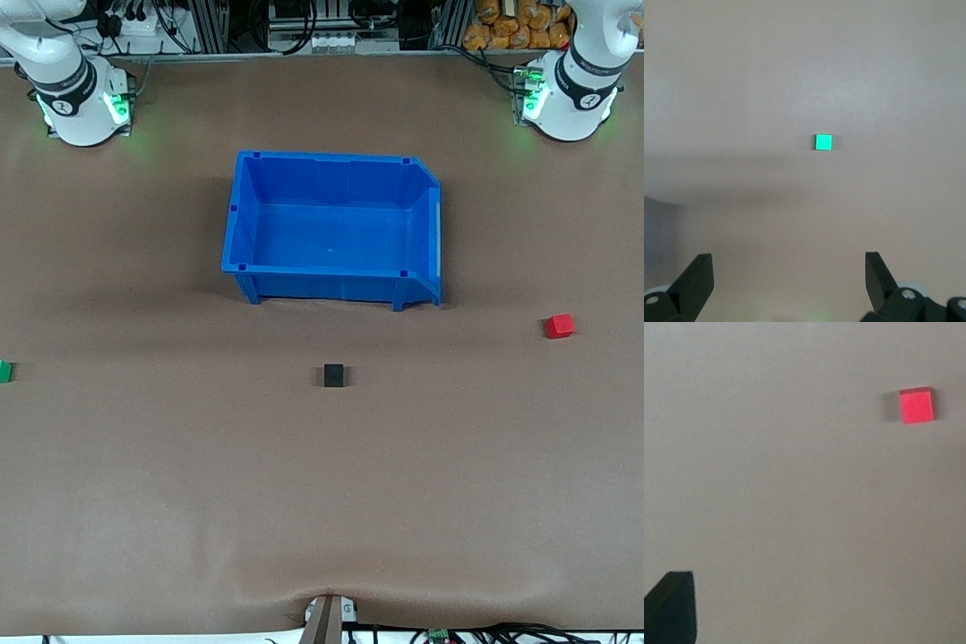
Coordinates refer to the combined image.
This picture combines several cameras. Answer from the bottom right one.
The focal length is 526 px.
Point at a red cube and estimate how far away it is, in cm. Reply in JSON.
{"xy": [915, 406], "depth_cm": 60.8}
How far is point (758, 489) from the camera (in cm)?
65.5
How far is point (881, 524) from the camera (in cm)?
65.7
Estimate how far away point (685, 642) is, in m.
0.146
